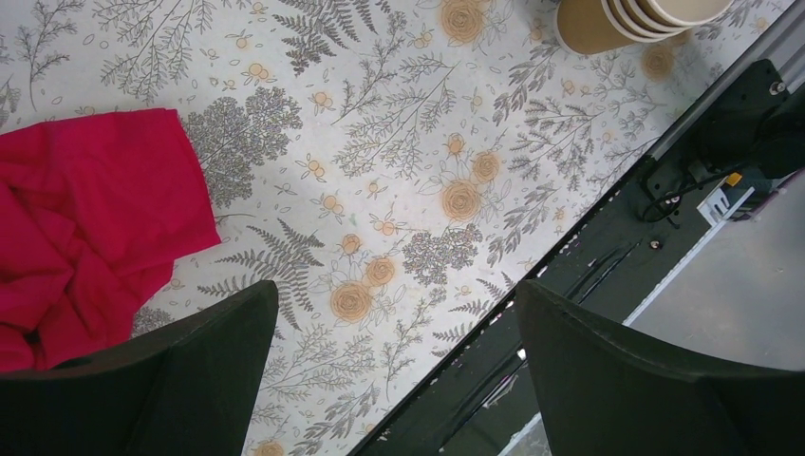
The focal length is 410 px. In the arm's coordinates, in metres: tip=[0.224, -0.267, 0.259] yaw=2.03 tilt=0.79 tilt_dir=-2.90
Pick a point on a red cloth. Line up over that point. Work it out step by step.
Red cloth: pixel (107, 211)
Where the gripper would land: (347, 225)
Gap right in the image ≈ -0.198 m
Gap up in the image ≈ 0.017 m
Image right, in the arm's axes = (cos(yaw), sin(yaw)) = (cos(2.03), sin(2.03)) = (-0.443, 0.896)
Image up, in the arm's axes = (-sin(yaw), cos(yaw)) = (-0.896, -0.443)
Move = gap right · image right + gap up · image up = -0.198 · (-0.443, 0.896) + 0.017 · (-0.896, -0.443) = (0.072, -0.185) m
New position = tip + move = (0.224, -0.267) + (0.072, -0.185) = (0.296, -0.452) m
Length of the move = √(0.072² + (-0.185)²) = 0.199 m
Lined up to begin with (within 0.02 m)? 0.199 ≥ 0.02, so no
